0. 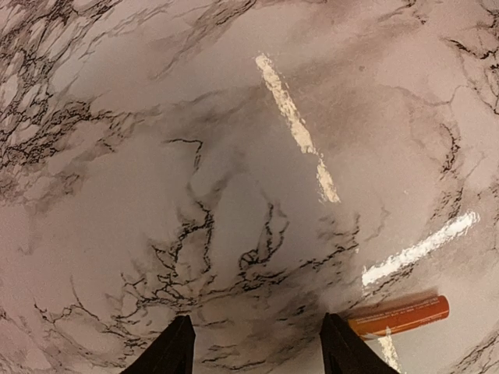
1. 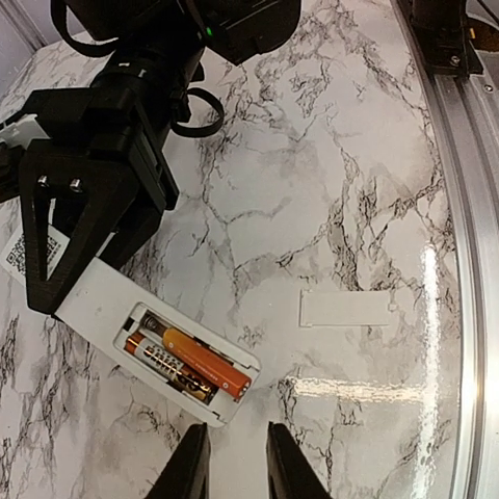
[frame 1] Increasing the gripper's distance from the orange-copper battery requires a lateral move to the right.
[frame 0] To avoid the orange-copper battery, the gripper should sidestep left.
